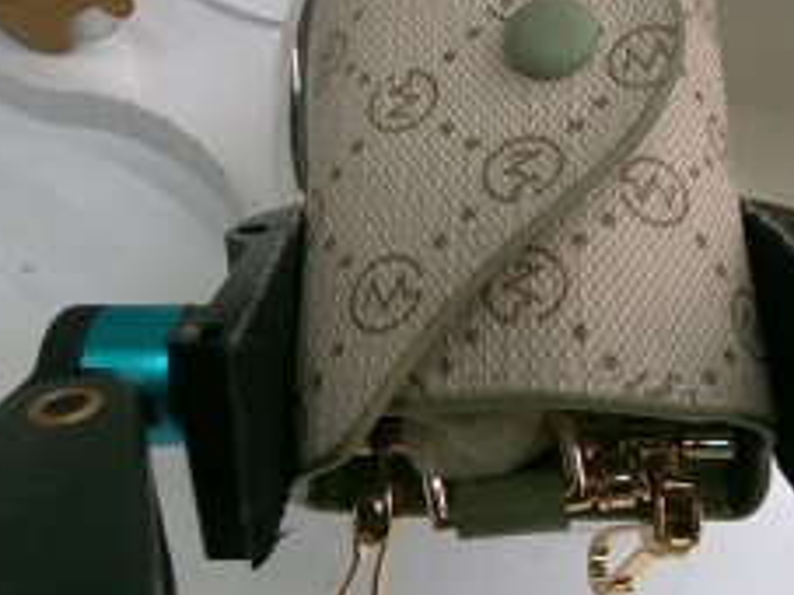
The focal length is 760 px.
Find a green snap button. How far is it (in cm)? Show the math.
Position in the image: (550, 36)
Endpoints: (505, 38), (599, 38)
Span in pixels = 599 - 505 = 94 px
Real span ≈ 1.2 cm
Depth = focal length × real span / span in pixels = 760 × 1.2 / 94 = 9.7 cm
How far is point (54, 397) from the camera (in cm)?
7.2
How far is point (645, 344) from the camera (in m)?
0.09
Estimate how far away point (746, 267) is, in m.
0.10
